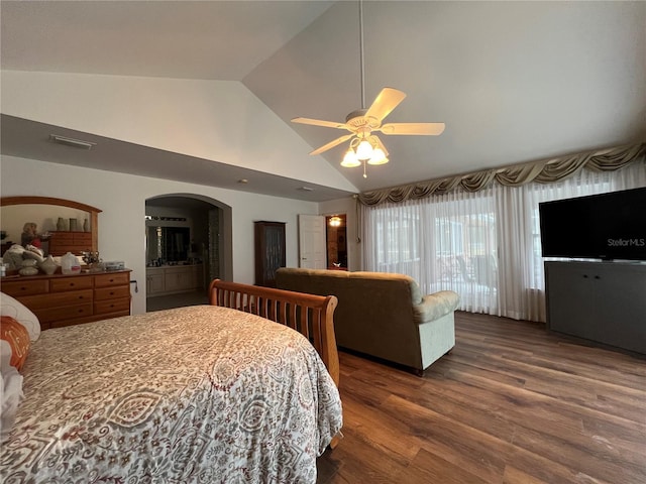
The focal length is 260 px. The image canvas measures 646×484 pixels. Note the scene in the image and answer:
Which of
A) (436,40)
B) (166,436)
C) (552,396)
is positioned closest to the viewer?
(166,436)

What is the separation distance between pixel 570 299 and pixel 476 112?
8.30 feet

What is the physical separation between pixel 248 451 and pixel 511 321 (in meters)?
4.20

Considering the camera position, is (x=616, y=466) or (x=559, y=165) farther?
(x=559, y=165)

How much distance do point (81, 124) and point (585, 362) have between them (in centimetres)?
530

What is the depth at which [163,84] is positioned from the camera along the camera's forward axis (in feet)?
9.30

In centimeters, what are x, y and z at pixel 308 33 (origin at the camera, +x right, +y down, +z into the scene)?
(-15, -220, 270)

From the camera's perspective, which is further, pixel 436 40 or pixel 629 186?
pixel 629 186

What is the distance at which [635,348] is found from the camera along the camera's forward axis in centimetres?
260

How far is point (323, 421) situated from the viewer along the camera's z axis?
1370 millimetres

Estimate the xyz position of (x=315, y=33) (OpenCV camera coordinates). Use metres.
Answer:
(-0.08, -2.19, 2.69)

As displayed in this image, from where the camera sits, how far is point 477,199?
14.0 feet

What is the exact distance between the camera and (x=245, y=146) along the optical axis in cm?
361

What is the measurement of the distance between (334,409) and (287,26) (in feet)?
10.7

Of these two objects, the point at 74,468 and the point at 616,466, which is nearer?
the point at 74,468

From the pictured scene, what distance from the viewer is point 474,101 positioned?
3.04 meters

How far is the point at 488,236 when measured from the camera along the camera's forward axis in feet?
13.7

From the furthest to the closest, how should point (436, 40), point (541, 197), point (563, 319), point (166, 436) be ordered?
point (541, 197) > point (563, 319) > point (436, 40) > point (166, 436)

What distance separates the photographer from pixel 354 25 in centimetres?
252

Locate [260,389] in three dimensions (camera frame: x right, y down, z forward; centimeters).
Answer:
(-26, 63, 109)

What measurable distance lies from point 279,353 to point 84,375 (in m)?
0.73

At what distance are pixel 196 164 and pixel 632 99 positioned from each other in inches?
194

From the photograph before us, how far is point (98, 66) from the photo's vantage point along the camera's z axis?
7.49ft
